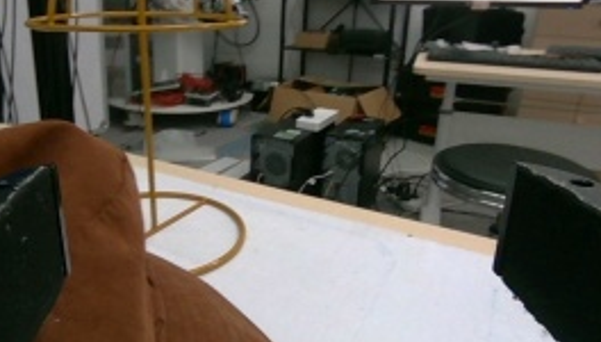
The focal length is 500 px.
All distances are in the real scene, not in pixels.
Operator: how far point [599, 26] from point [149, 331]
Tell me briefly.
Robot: approx 8.1 feet
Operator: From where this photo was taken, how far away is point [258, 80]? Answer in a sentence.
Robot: Its depth is about 11.6 feet.
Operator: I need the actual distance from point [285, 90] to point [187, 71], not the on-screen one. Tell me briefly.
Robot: approx 2.5 feet
